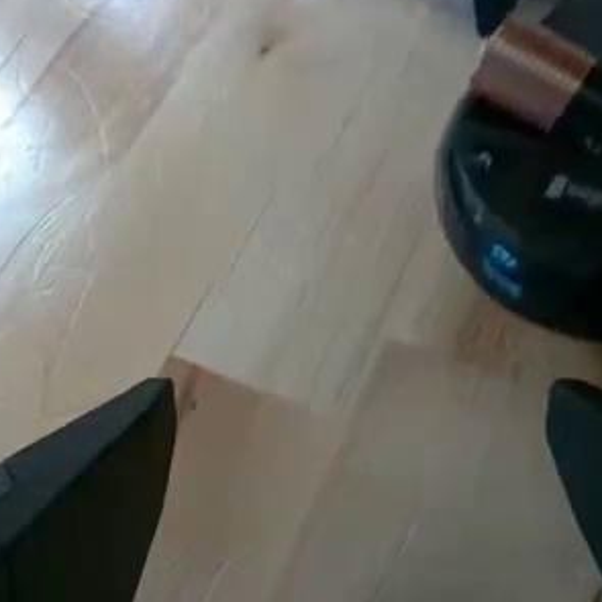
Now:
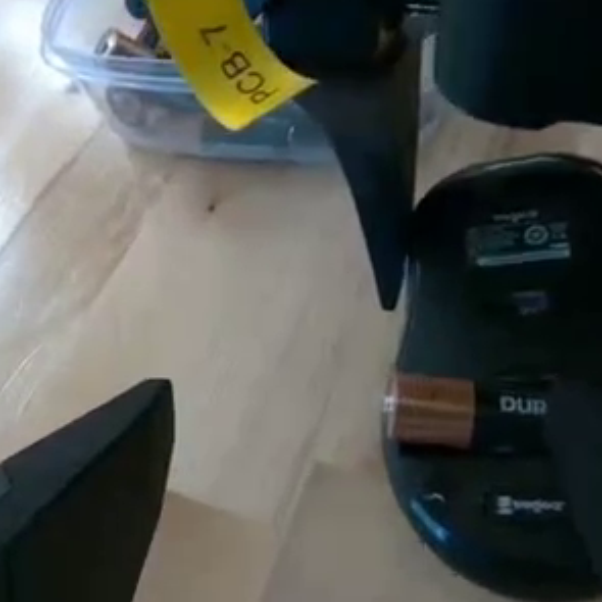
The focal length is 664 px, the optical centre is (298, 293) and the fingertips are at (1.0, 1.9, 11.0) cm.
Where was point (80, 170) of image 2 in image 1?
[115, 9]
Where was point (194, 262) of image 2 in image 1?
[242, 109]
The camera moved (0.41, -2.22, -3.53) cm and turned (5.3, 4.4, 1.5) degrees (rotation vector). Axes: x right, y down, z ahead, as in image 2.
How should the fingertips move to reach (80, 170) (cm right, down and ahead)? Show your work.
In image 1: (115, 9)
Lens distortion: small
With the camera's turn undone = (115, 9) rotated by (-5.3, -4.4, -1.5) degrees = (60, 79)
Disparity in y = 79 - 170 = -91 px
Pixels from centre = 79 - 293 = -214 px
Depth = (focal length * move down - pixels from centre * move ahead) / disparity = (664 * (-2.22) - (-214) * (-3.53)) / (-91) = (-1474.08 - 755.42) / (-91) = -2229.5 / (-91) = 24.5 cm
Right of the camera = (x - centre x) * depth / focal length = (80 - 298) * 24.5 / 664 = -8.0 cm
Down from the camera = (y - centre y) * depth / focal length = (170 - 293) * 24.5 / 664 = -4.5 cm
From the fingertips = (right, down, depth) - fingertips = (-8.0, -4.5, 24.5) - (1.0, 1.9, 11.0) = (-9.0, -6.4, 13.5) cm
Between the fingers? no
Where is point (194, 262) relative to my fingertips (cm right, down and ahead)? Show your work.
In image 1: (242, 109)
Lens distortion: small
With the camera's turn undone = (242, 109) rotated by (-5.3, -4.4, -1.5) degrees = (188, 174)
Disparity in y = 174 - 262 = -88 px
Pixels from centre = 174 - 293 = -119 px
Depth = (focal length * move down - pixels from centre * move ahead) / disparity = (664 * (-2.22) - (-119) * (-3.53)) / (-88) = (-1474.08 - 420.07) / (-88) = -1894.15 / (-88) = 21.5 cm
Right of the camera = (x - centre x) * depth / focal length = (194 - 298) * 21.5 / 664 = -3.4 cm
Down from the camera = (y - centre y) * depth / focal length = (262 - 293) * 21.5 / 664 = -1.0 cm
From the fingertips = (right, down, depth) - fingertips = (-3.4, -1.0, 21.5) - (1.0, 1.9, 11.0) = (-4.4, -2.9, 10.5) cm
Between the fingers? no
